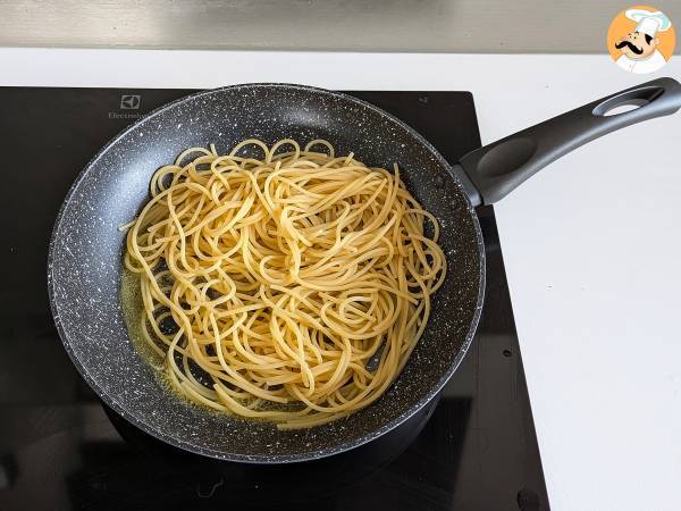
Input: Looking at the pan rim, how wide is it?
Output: 0.248 metres
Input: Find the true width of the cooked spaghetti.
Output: 0.188 metres
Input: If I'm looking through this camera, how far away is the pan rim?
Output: 0.564 metres
